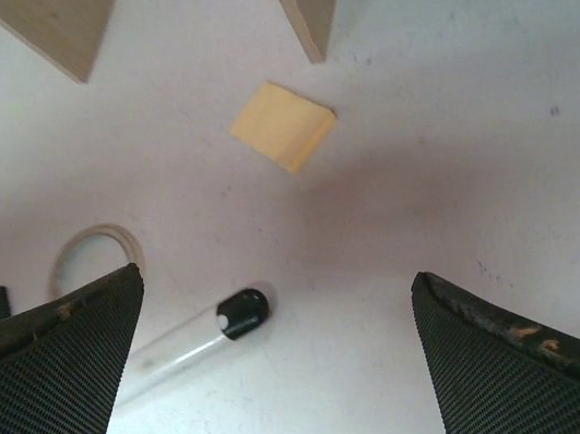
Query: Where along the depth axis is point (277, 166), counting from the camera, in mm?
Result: 321 millimeters
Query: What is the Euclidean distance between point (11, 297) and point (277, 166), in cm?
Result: 27.2 centimeters
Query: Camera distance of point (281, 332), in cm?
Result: 28.1 centimeters
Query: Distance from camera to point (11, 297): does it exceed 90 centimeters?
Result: No
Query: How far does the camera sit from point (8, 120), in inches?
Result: 18.3 inches
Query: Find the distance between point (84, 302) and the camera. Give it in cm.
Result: 10.6 centimeters
